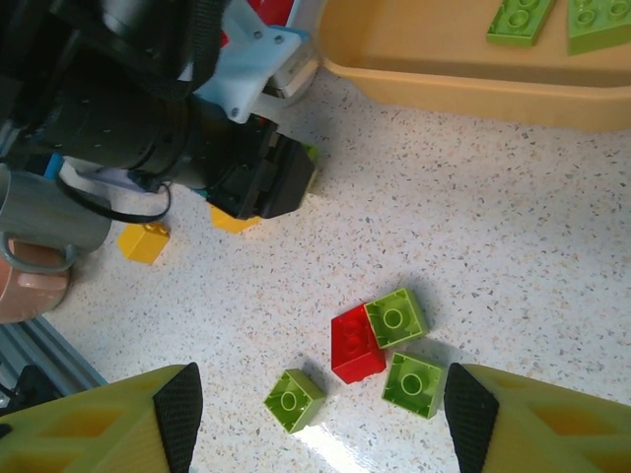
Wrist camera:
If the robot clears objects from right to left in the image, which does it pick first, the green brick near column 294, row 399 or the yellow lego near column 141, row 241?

the green brick

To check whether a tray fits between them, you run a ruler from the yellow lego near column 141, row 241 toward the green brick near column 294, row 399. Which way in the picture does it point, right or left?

right

